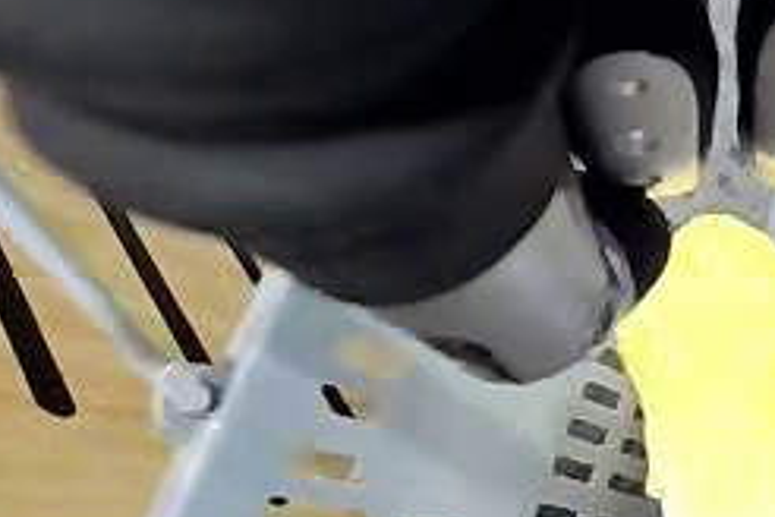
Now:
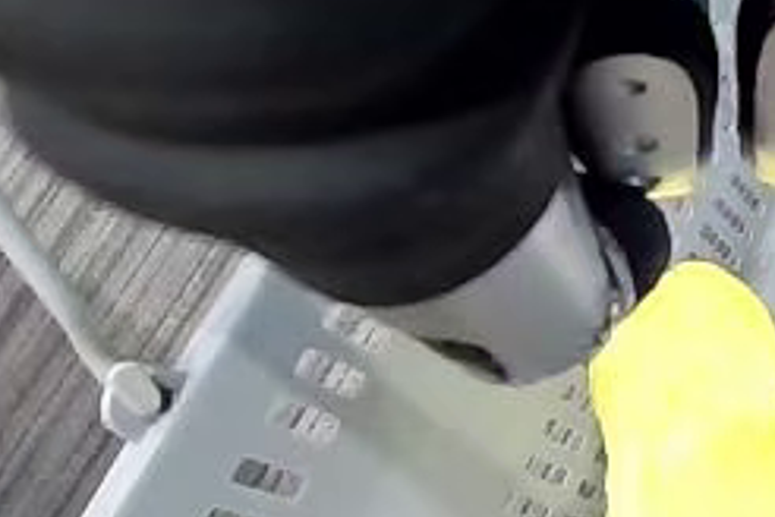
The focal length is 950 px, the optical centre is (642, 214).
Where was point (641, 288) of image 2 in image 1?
on the gripper
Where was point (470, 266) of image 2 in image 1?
on the gripper
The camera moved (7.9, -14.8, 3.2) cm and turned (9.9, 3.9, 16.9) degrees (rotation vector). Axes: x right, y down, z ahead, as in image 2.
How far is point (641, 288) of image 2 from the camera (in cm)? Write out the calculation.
Match in image 1: it moves with the camera, so can't triangulate
Depth by eye ~ 11.5 cm
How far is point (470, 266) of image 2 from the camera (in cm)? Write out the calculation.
Match in image 1: it moves with the camera, so can't triangulate
Depth by eye ~ 8.7 cm
